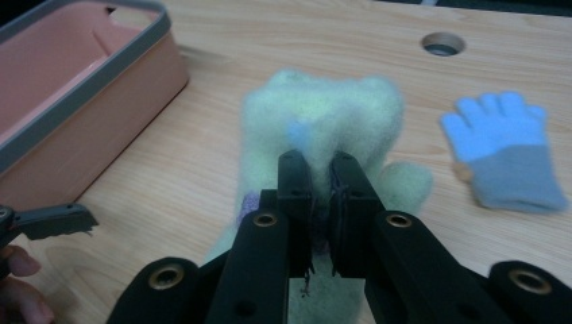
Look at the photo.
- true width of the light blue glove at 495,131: 2.6 inches
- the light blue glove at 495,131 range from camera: 10.2 inches
